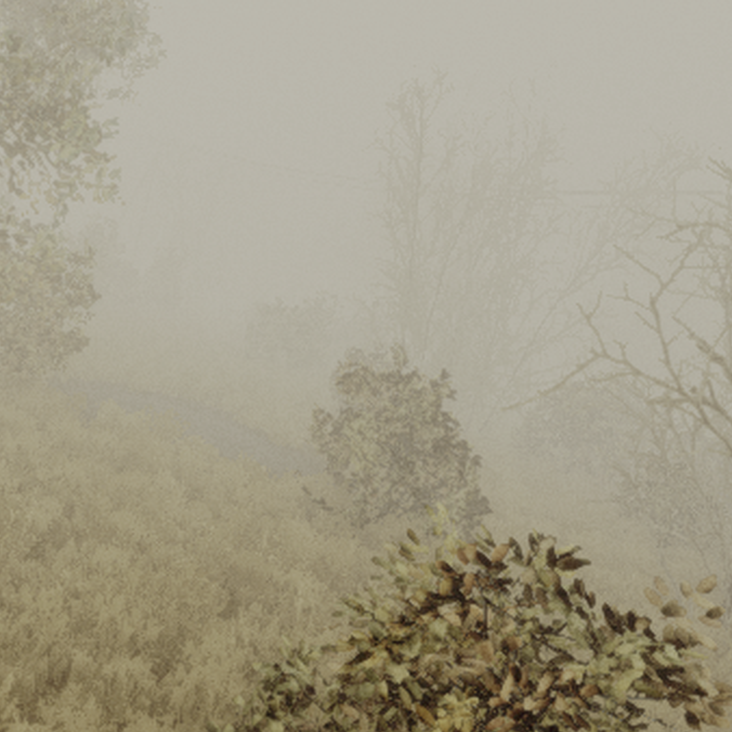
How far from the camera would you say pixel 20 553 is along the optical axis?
21.9 feet

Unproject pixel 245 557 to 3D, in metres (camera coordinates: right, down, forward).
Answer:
(-1.30, 1.95, 7.38)

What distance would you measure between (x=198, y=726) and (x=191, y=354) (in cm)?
1891

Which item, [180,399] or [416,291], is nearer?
[180,399]

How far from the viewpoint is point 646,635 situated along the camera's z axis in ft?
11.3

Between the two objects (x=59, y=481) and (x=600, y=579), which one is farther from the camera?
(x=600, y=579)

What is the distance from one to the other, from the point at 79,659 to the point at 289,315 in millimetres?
23739

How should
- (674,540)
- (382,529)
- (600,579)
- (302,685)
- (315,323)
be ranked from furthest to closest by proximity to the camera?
(315,323), (674,540), (600,579), (382,529), (302,685)

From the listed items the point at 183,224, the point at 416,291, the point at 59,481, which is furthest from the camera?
the point at 183,224

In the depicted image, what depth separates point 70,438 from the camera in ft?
32.0

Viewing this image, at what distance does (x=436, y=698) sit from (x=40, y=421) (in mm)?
8533

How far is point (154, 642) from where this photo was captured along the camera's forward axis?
5.82 meters

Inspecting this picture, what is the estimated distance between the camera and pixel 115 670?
5145mm

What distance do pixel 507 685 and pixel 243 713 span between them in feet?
5.97

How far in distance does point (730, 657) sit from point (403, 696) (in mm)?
7888

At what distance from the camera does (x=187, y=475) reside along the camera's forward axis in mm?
10450

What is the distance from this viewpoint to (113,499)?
827cm

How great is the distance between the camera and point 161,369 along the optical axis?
18.8m

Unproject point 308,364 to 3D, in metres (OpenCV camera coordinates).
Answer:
(-2.62, -0.17, 29.56)

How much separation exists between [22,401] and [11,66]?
521cm

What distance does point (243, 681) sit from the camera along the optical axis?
18.6ft

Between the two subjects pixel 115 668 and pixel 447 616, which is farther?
pixel 115 668
